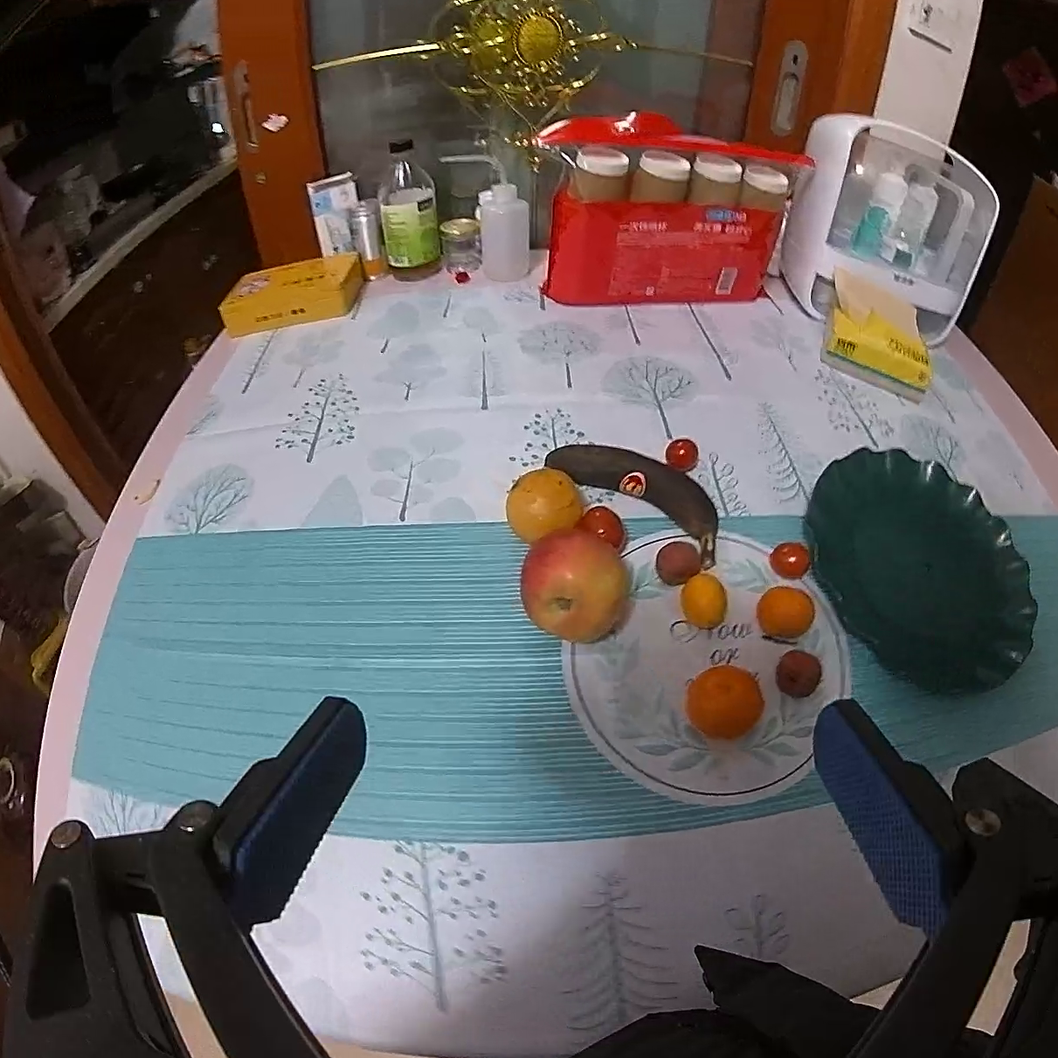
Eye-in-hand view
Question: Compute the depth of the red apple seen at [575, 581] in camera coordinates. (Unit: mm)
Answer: Roughly 315 mm from the viewpoint.

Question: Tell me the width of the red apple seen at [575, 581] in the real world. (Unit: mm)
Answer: Approximately 66 mm.

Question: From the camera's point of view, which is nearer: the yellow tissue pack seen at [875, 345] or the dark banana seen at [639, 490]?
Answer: The dark banana, it seems.

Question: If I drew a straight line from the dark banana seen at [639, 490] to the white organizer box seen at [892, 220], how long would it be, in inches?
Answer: The distance is about 22.6 in.

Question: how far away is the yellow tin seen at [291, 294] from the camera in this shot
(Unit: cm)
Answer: I'd estimate 54.1 cm.

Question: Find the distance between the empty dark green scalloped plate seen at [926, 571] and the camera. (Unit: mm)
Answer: Close to 392 mm.

